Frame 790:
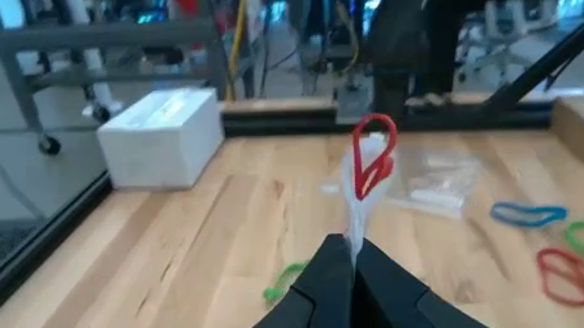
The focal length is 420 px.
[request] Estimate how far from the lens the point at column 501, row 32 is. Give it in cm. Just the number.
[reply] 319.2
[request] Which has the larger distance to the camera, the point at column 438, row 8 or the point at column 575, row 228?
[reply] point at column 438, row 8
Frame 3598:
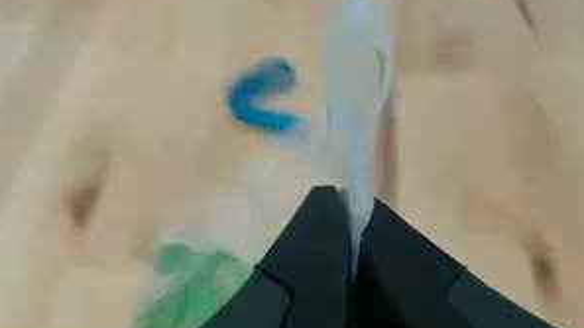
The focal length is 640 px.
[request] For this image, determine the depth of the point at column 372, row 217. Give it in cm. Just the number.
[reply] 9.5
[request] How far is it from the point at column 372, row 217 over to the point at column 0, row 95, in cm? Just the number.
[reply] 31.3
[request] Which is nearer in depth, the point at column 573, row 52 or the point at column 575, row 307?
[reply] point at column 575, row 307
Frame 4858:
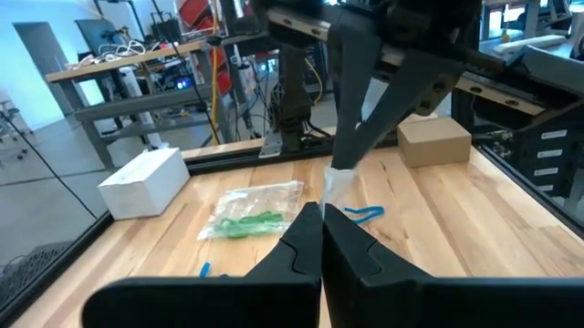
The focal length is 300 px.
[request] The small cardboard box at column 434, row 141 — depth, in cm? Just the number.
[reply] 52.7
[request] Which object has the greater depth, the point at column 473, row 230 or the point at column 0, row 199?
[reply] point at column 0, row 199
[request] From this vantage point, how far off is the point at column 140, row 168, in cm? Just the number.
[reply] 60.2
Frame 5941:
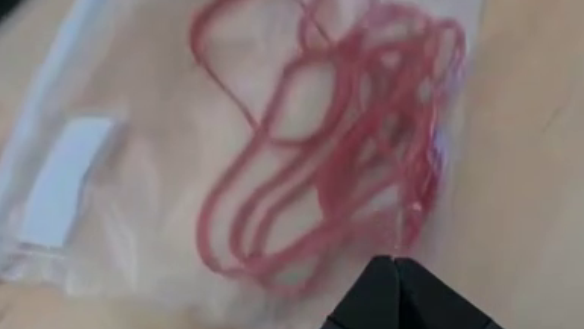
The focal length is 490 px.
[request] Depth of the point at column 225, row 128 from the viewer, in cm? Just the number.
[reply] 15.9
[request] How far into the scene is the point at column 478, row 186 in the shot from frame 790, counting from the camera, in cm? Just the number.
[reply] 47.4
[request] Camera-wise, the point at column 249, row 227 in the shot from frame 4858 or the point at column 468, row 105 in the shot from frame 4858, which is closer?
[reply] point at column 249, row 227 in the shot from frame 4858
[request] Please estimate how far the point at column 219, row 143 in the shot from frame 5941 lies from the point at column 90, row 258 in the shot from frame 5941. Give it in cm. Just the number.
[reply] 5.2
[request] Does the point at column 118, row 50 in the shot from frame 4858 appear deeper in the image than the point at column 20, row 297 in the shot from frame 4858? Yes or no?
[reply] Yes
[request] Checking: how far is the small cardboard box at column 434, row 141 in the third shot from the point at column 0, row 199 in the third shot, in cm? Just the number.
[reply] 410.1
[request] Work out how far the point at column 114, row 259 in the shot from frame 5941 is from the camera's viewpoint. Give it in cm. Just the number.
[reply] 15.1
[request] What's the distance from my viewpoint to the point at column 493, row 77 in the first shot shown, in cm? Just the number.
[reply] 325.4
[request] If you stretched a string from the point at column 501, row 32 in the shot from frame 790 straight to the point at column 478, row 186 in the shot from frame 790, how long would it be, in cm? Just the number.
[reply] 322.4
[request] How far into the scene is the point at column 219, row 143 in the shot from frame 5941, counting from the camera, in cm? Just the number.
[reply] 15.7
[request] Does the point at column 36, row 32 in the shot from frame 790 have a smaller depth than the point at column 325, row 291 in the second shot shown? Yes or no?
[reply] No
